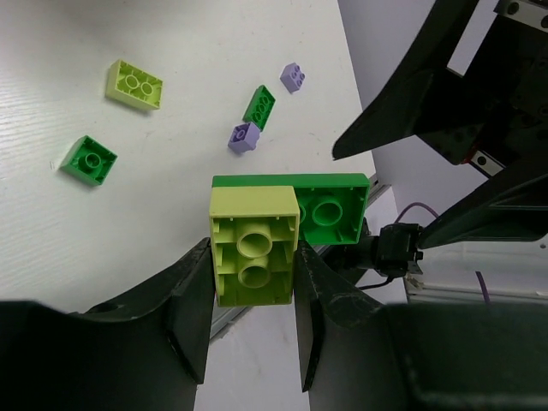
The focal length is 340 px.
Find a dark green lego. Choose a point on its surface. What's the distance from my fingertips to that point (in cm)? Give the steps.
Where the fingertips would meet: pixel (255, 246), depth ≈ 14.9 cm
Dark green lego: pixel (88, 162), depth ≈ 29.4 cm
Forward = object depth - fingertip depth = 29.4 - 14.9 = 14.5 cm
Right of the fingertips ≈ -15.2 cm
Down from the fingertips ≈ -5.8 cm
Distance = sqrt(forward^2 + right^2 + down^2) = sqrt(14.5^2 + (-15.2)^2 + (-5.8)^2) = 21.8 cm
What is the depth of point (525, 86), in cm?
18.1
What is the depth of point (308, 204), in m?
0.14
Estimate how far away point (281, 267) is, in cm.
13.1
